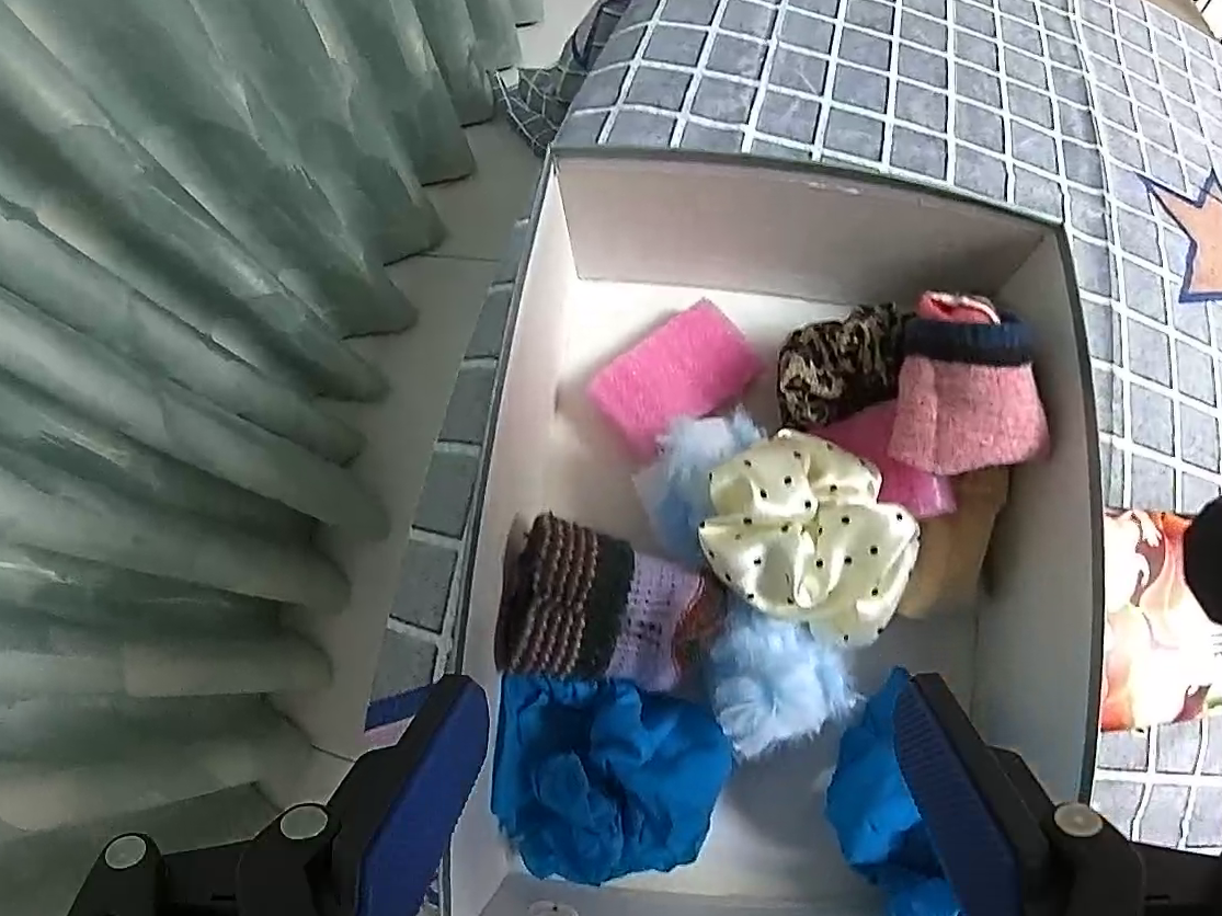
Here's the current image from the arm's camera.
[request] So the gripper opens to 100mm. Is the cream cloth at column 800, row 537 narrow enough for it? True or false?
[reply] True.
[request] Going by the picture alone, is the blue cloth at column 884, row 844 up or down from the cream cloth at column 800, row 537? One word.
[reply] Down.
